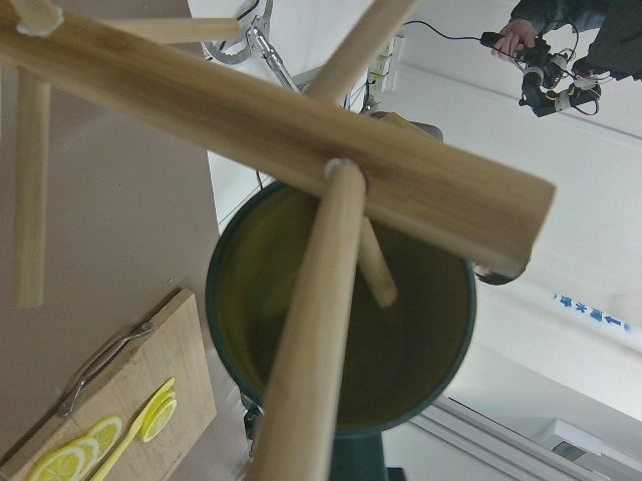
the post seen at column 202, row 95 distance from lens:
12.9 centimeters
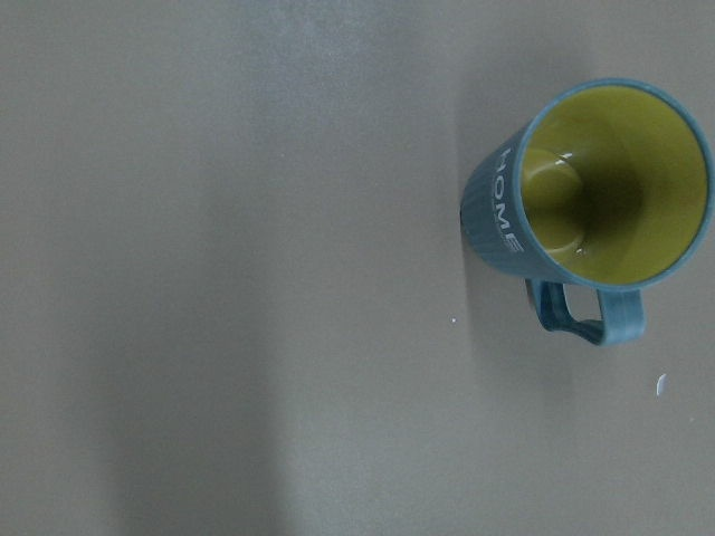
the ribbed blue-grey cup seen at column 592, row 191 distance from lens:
29.0 centimeters
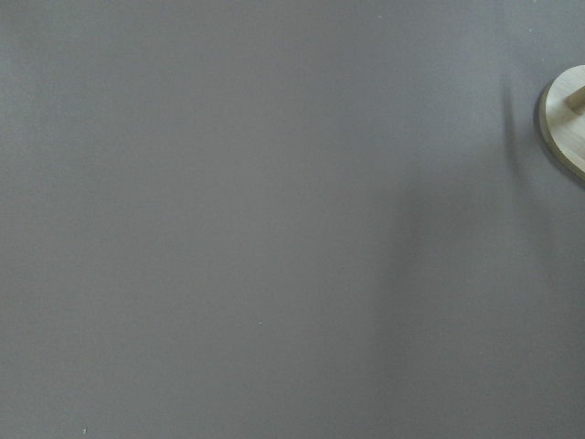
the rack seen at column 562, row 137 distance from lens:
43.9 centimeters
